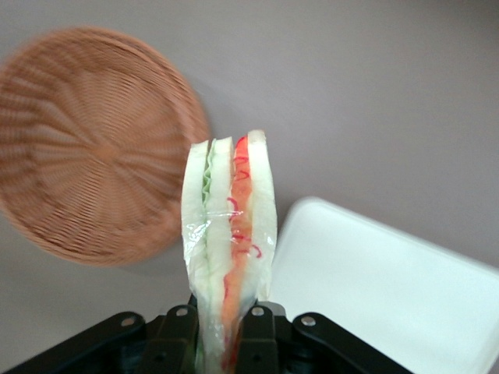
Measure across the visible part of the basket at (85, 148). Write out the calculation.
Actual size ≈ 28.7 cm
Edge pixels: (104, 29), (104, 265)
Apparent size = 265 − 29 = 236 px
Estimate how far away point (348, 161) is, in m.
0.426
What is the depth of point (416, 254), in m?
0.444
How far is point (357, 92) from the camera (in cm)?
41.1
